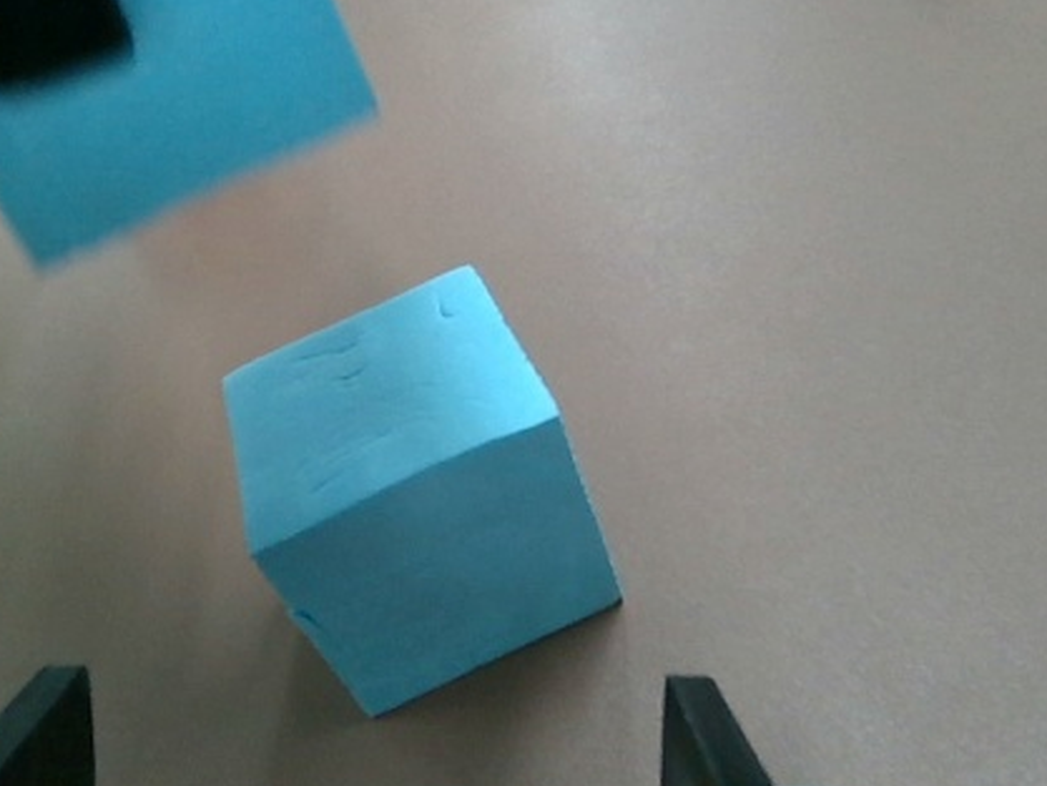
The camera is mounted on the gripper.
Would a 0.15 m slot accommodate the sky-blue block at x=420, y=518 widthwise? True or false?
true
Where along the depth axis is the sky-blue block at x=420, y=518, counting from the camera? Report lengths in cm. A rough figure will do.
18 cm
